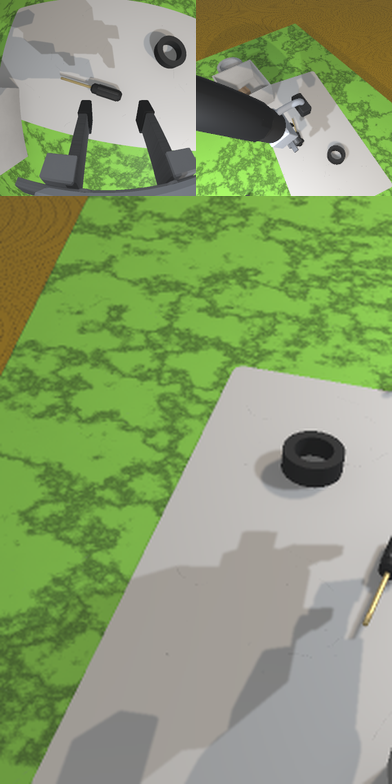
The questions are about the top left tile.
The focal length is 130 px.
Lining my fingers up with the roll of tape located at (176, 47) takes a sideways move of 10.5cm right.
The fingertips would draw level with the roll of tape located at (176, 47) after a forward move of 9.2cm.
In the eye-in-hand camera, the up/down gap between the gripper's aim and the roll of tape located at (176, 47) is 5.5cm up.
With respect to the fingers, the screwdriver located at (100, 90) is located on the left.
